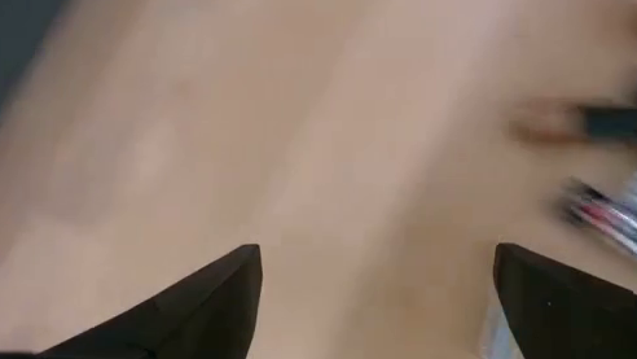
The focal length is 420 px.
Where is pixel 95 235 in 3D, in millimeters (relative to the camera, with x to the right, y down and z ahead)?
(-93, 24, 181)

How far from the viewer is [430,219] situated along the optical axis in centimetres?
15.5

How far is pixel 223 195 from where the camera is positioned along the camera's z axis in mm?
172

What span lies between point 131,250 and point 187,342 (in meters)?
0.124

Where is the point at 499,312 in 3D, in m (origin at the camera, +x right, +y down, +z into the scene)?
(0.066, 0.049, 0.147)

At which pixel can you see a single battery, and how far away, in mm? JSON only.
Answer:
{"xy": [496, 336], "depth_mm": 146}

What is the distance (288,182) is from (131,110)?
0.249 feet

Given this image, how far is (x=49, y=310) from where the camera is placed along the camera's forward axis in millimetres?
181

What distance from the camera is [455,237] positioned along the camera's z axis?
0.501 feet

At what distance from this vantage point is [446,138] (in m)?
0.158

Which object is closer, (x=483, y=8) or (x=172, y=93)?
(x=483, y=8)

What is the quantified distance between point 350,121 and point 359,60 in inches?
0.98

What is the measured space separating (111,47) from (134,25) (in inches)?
0.54

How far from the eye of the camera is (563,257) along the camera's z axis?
0.144m

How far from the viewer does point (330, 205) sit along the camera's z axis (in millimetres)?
163

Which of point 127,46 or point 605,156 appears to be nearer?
point 605,156

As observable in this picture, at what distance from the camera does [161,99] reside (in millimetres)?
183
